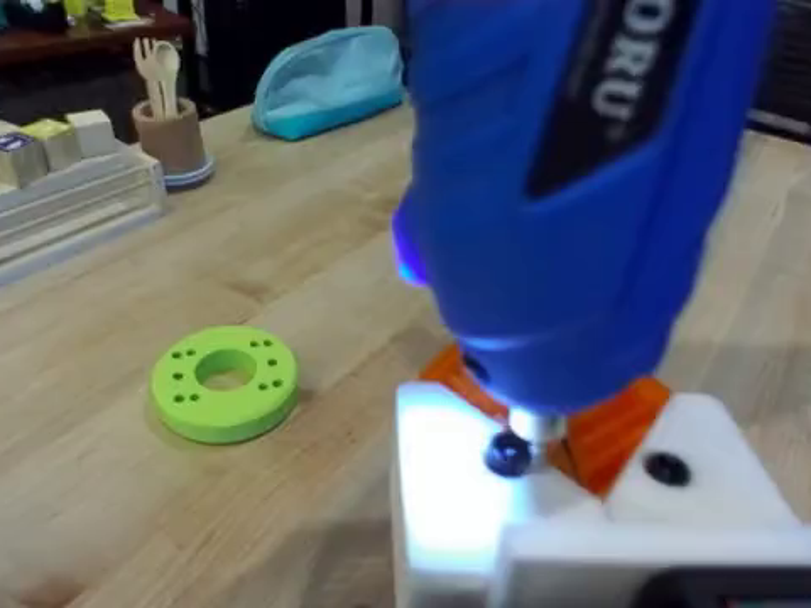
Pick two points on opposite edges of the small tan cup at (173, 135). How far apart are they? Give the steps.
Actual size ~ 5.6 cm
Edge pixels: (141, 142), (201, 130)
Apparent size = sqrt((201 - 141)**2 + (142 - 130)**2) = 61 px
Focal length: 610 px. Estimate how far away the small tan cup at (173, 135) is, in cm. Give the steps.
Distance = focal length * actual size / apparent size = 610 * 5.6 / 61 = 56.0 cm
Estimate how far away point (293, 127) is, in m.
0.695
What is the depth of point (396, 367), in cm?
41.8
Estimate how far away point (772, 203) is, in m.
0.647
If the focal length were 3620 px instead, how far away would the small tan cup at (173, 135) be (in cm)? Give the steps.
Distance = focal length * actual size / apparent size = 3620 * 5.6 / 61 = 332.3 cm
